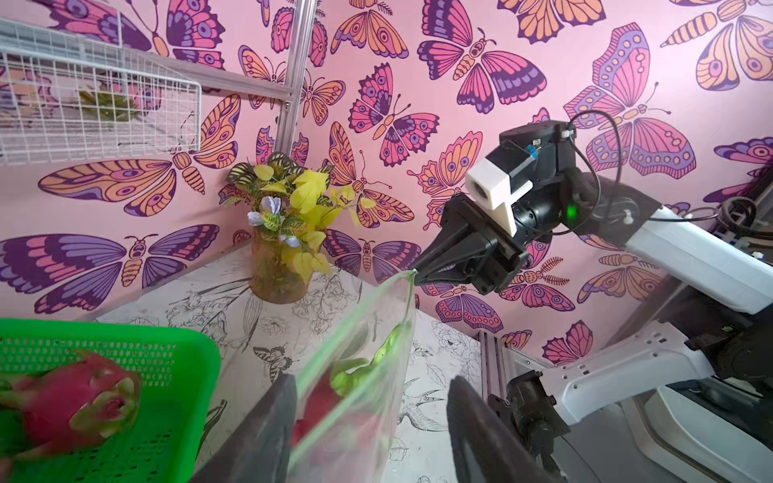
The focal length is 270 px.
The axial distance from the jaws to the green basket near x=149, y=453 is 13.0 centimetres.
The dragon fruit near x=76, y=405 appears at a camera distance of 29.6 centimetres.
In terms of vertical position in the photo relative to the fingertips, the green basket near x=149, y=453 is further down.
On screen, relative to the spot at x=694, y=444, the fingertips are higher.
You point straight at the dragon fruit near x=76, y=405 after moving 32.5 centimetres to the left and 20.1 centimetres down.
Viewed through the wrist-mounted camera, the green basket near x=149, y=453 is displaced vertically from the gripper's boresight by 30.2 centimetres down.
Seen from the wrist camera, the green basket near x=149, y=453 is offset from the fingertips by 28.7 centimetres to the left.
